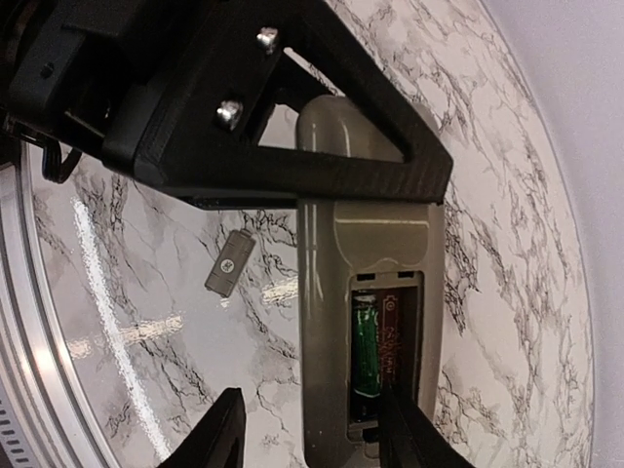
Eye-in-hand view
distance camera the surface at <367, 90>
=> About 0.083 meters from the camera.
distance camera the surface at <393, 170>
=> About 0.087 meters from the camera.
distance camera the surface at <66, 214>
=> About 0.246 meters from the camera.
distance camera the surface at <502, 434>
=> About 0.349 meters from the camera.
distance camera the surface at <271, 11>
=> About 0.068 meters from the camera.
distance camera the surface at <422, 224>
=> About 0.097 meters from the camera.
